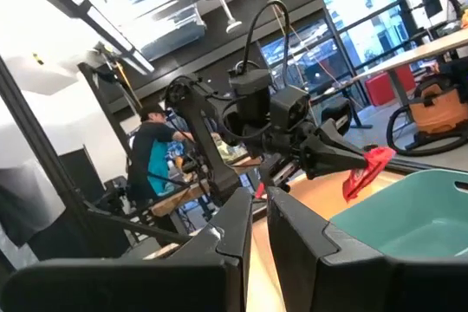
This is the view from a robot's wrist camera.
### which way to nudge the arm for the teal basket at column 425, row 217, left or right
For the teal basket at column 425, row 217, it's right.

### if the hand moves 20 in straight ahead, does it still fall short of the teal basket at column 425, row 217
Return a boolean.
False

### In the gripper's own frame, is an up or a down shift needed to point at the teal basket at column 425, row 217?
It's down in the gripper's frame.

